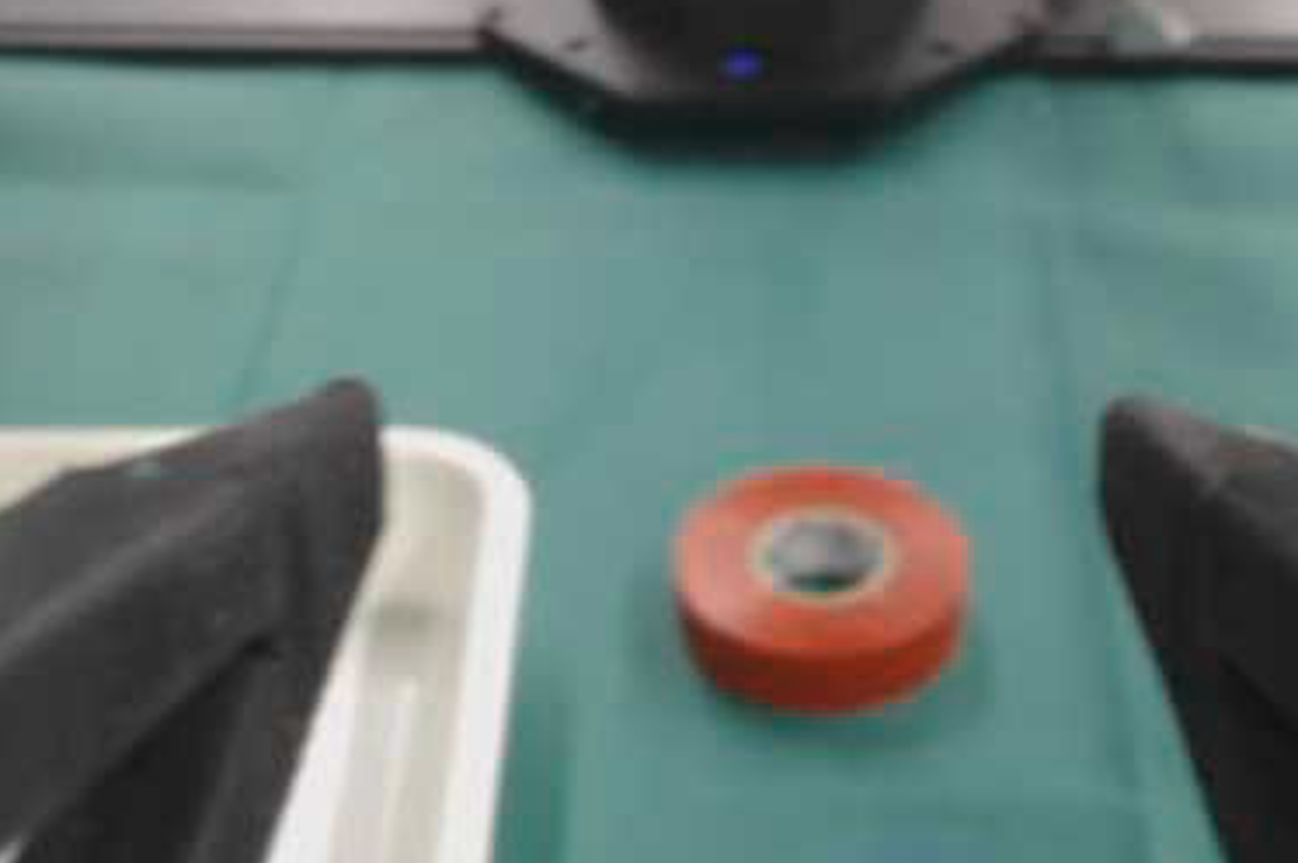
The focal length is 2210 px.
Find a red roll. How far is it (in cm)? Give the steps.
Position in the image: (816, 575)
Opposite edges: (676, 589), (965, 589)
Apparent size = 965 − 676 = 289 px
Actual size ≈ 7.2 cm
Distance from the camera = focal length × actual size / apparent size = 2210 × 7.2 / 289 = 55.1 cm
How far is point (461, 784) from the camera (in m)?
0.468
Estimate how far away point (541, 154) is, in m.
0.769
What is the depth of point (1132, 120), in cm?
79.4
